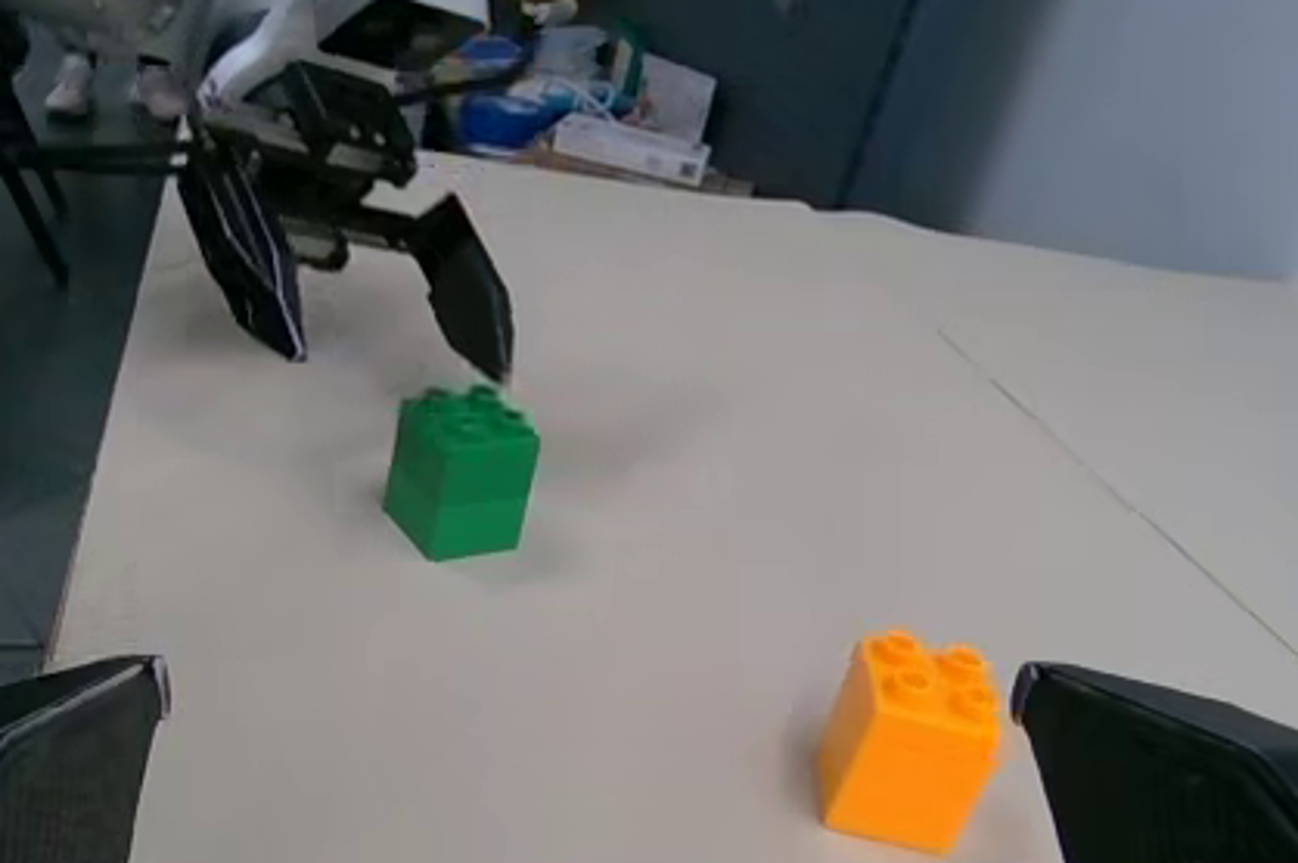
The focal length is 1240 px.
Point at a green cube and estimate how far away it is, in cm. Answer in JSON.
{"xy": [467, 448], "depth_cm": 33.7}
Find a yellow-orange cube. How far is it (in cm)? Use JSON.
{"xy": [911, 752], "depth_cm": 27.3}
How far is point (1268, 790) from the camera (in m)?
0.07
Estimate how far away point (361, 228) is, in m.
0.43
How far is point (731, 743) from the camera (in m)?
0.31
